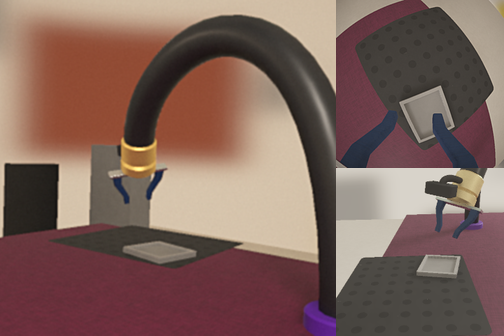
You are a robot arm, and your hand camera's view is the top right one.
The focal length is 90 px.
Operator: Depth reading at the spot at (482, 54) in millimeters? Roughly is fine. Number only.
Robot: 1293
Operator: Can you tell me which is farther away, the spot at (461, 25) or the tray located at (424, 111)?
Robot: spot at (461, 25)
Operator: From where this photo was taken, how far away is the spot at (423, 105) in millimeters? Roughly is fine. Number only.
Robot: 189
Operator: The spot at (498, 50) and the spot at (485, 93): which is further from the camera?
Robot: spot at (498, 50)
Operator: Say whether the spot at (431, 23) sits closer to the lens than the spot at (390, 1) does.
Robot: Yes.
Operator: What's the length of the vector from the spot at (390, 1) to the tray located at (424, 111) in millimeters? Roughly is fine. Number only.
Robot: 2053
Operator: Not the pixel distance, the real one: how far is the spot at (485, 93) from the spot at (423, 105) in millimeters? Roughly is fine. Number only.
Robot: 197
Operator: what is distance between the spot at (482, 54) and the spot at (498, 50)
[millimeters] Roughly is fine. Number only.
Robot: 742
